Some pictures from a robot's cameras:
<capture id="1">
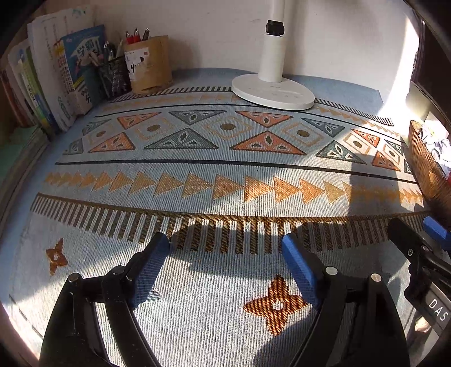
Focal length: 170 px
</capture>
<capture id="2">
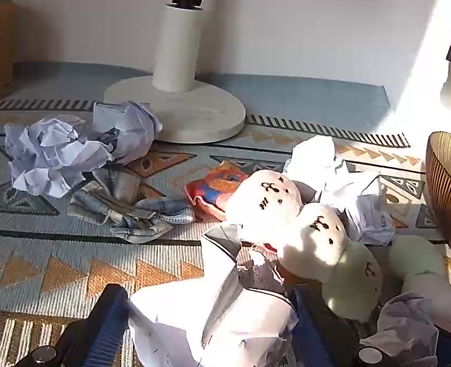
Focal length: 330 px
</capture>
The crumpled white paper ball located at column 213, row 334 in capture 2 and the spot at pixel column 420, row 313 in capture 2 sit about 11 cm from each other.
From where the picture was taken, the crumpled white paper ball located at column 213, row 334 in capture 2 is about 9 cm away.
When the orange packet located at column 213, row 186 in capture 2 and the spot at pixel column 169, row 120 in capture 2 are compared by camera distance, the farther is the spot at pixel column 169, row 120 in capture 2.
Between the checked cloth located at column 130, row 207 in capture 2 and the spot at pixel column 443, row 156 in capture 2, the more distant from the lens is the spot at pixel column 443, row 156 in capture 2.
